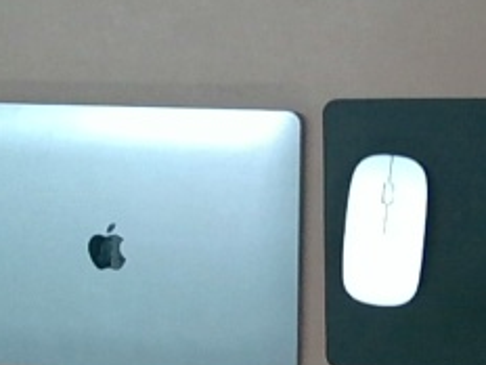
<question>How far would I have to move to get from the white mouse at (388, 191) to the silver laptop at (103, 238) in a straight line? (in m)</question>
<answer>Looks like 0.226 metres.</answer>
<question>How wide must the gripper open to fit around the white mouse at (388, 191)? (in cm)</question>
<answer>That'd be about 5.7 centimetres.</answer>
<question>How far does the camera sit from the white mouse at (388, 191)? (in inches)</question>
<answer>Somewhere near 23.6 inches.</answer>
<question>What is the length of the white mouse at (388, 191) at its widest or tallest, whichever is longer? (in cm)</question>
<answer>Approximately 11.2 centimetres.</answer>
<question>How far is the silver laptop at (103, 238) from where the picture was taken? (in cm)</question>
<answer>Estimated at 63.3 centimetres.</answer>
